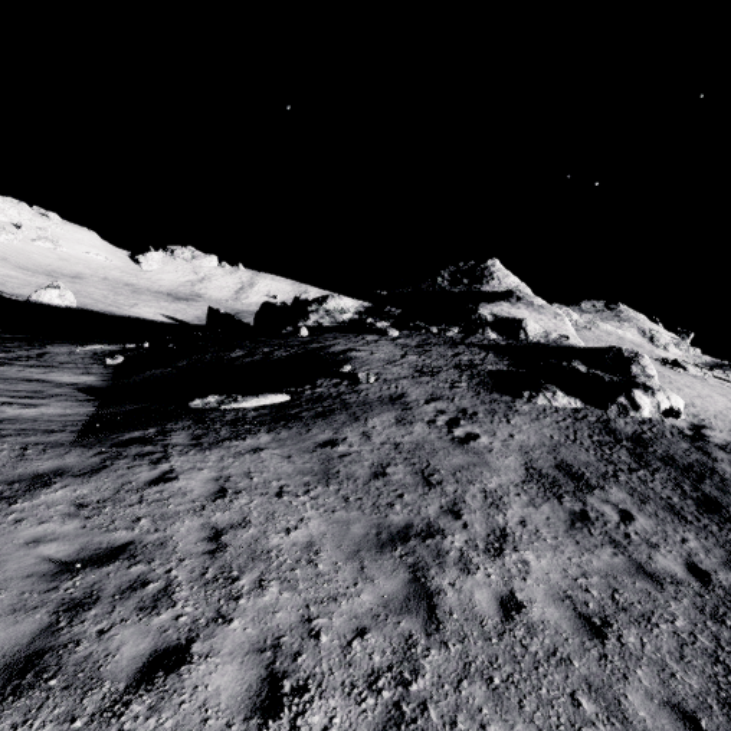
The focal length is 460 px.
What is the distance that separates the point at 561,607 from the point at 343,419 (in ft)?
26.0

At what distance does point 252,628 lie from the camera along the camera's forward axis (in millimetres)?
4764

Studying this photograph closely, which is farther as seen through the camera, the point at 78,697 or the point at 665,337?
the point at 665,337

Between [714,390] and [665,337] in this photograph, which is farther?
[665,337]

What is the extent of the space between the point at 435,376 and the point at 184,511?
14.3 meters

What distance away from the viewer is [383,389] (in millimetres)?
16928

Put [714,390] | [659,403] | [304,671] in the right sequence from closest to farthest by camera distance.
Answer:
[304,671] → [659,403] → [714,390]

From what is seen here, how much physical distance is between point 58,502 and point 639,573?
29.5ft

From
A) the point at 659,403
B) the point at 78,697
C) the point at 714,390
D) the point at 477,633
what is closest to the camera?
the point at 78,697

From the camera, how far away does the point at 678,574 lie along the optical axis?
7.43 meters

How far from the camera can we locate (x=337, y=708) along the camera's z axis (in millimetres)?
4002

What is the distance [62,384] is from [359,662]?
15.3m

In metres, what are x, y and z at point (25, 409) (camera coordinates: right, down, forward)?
(-8.32, 1.11, 11.23)

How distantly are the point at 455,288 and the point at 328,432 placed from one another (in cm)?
3913

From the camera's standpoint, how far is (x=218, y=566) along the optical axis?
572 cm

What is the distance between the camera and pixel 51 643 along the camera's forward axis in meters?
4.15

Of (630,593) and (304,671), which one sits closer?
(304,671)

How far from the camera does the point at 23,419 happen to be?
10.4 meters

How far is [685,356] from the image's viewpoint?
4872 cm

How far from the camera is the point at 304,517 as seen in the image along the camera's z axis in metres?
7.37

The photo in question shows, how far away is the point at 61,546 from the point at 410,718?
15.0 ft

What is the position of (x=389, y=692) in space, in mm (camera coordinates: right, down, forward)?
(228, 3148, 4262)

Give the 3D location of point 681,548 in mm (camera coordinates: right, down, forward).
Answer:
(5843, 3416, 8354)
